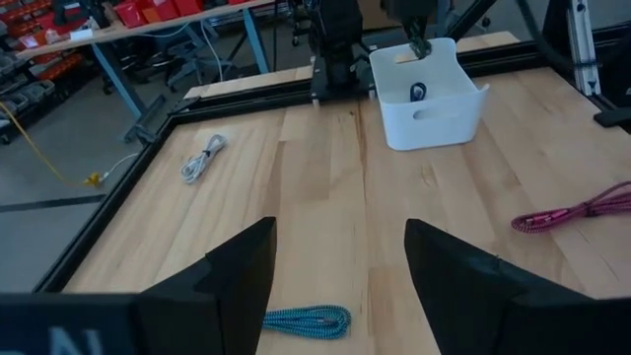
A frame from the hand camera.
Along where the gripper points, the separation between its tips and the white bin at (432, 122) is 13.1 in.
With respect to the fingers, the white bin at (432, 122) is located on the right.
